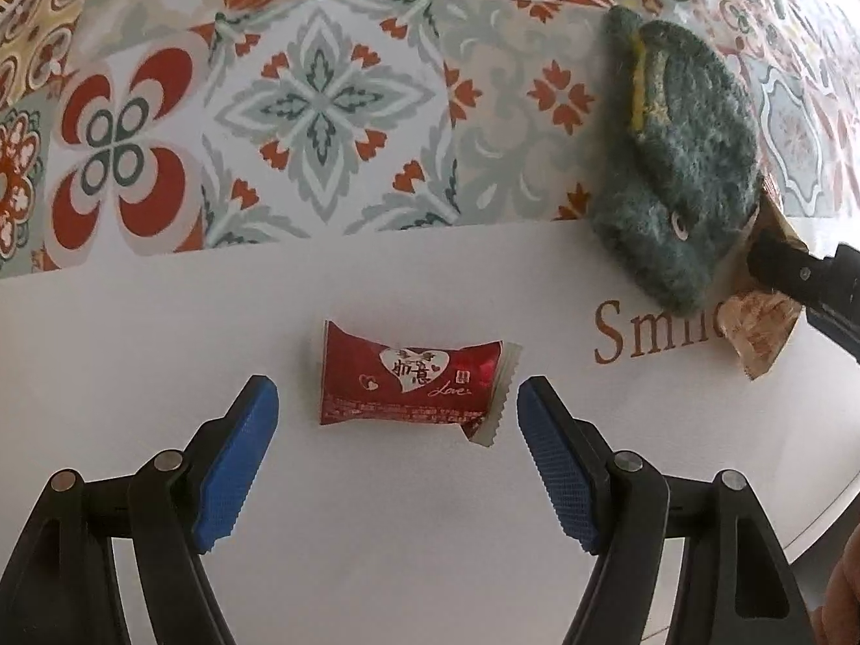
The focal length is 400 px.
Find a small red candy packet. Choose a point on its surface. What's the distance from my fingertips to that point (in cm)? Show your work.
Where the fingertips would meet: at (396, 382), depth ≈ 13.1 cm
Small red candy packet: at (371, 380), depth ≈ 11.8 cm
Ahead = object depth - fingertip depth = 11.8 - 13.1 = -1.3 cm
Right of the fingertips ≈ -0.8 cm
Down from the fingertips ≈ -0.4 cm
Distance = sqrt(ahead^2 + right^2 + down^2) = sqrt((-1.3)^2 + (-0.8)^2 + (-0.4)^2) = 1.6 cm
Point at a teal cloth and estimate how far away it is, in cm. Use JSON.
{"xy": [692, 160], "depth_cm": 10.8}
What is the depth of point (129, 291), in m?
0.13
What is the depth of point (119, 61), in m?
0.13
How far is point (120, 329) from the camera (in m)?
0.13
